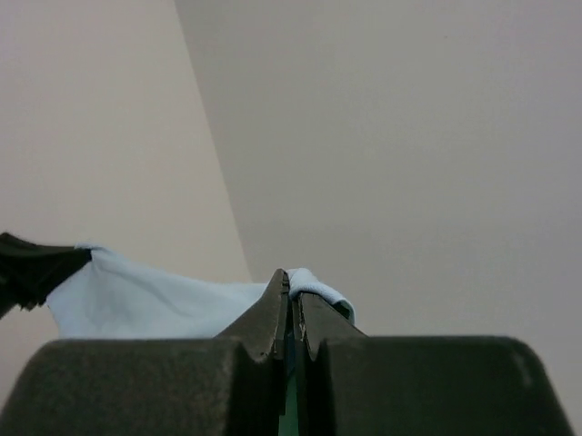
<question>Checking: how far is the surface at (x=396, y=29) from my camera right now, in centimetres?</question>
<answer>about 56.6 cm</answer>
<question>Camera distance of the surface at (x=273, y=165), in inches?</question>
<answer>about 32.5 in</answer>
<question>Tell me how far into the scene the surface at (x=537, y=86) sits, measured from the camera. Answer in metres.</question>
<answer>about 0.464 m</answer>
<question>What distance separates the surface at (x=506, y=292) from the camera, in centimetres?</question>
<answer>about 57.2 cm</answer>
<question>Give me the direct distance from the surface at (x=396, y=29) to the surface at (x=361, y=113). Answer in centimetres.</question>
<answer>about 14.4 cm</answer>
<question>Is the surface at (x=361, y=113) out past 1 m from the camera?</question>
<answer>no</answer>
